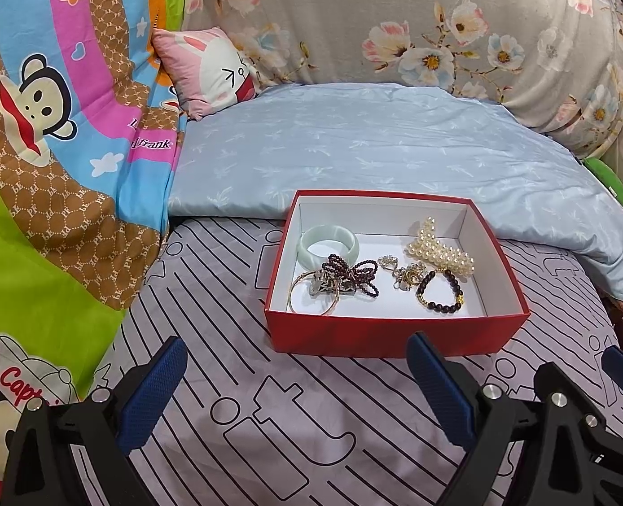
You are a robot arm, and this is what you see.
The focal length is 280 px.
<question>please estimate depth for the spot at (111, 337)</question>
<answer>Its depth is about 27.6 cm.</answer>
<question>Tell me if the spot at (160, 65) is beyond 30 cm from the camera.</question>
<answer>yes</answer>
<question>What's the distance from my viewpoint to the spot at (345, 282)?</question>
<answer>That's 28.8 cm.</answer>
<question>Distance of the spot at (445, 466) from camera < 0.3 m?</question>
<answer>yes</answer>
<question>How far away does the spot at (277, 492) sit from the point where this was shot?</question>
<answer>I'd estimate 14.7 cm.</answer>
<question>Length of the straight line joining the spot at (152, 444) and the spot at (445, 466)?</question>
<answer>Around 24.4 cm.</answer>
